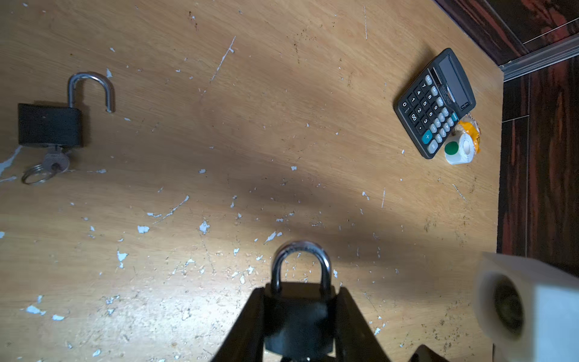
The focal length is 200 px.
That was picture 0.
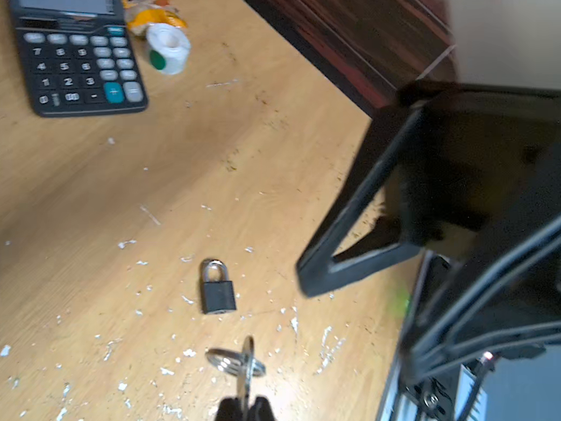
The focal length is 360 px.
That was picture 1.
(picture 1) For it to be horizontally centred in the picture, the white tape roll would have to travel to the right.
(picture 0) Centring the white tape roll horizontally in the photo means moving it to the left.
